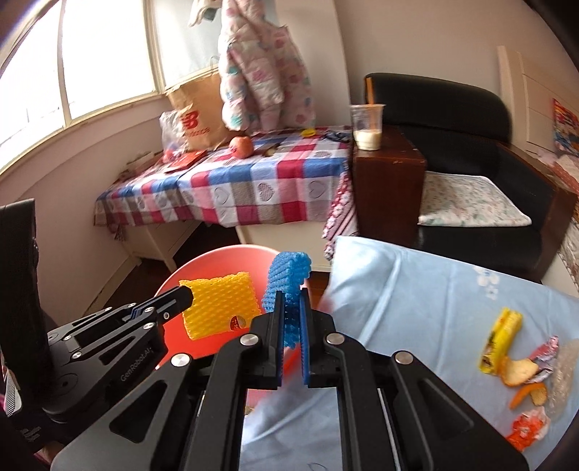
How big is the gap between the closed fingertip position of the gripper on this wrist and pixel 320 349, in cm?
5.6

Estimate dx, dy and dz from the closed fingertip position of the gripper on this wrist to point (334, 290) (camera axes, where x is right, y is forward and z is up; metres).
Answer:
(0.055, 0.150, -0.030)

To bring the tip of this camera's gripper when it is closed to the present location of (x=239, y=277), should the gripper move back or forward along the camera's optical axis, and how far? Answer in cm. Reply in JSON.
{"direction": "forward", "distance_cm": 8.7}

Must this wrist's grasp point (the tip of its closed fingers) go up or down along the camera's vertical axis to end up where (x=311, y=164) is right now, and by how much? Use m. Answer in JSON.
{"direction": "up", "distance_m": 0.231}

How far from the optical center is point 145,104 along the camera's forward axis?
105.2 centimetres

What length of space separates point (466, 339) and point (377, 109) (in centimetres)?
52.0

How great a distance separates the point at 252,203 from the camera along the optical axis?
67.2 cm

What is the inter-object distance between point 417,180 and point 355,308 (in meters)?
0.384

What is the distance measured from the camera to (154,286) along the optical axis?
103.4 centimetres

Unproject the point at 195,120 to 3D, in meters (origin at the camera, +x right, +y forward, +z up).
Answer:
(-0.414, 0.810, 0.513)

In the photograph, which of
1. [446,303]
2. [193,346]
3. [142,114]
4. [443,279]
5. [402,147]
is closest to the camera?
[446,303]

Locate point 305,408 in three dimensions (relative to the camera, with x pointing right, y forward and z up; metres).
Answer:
(0.015, 0.173, -0.167)

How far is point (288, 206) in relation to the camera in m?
0.658

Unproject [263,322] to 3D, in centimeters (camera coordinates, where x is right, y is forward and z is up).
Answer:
(-1.1, 9.1, -3.6)

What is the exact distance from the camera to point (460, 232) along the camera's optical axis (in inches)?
19.41

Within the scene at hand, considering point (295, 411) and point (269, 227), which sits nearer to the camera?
point (295, 411)

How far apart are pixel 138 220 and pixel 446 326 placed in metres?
1.132

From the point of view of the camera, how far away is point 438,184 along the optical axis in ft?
2.116

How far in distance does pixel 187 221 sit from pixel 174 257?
0.223 m

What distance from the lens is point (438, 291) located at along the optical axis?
0.248m

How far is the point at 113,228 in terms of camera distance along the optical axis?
0.990 metres

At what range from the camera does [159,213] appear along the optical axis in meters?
0.805

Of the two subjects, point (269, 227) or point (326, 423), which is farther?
point (269, 227)

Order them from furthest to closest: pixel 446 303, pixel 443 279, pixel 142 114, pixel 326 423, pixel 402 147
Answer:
1. pixel 142 114
2. pixel 402 147
3. pixel 443 279
4. pixel 446 303
5. pixel 326 423

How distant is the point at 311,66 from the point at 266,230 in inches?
32.67

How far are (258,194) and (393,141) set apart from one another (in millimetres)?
447

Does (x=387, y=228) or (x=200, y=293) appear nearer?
(x=200, y=293)
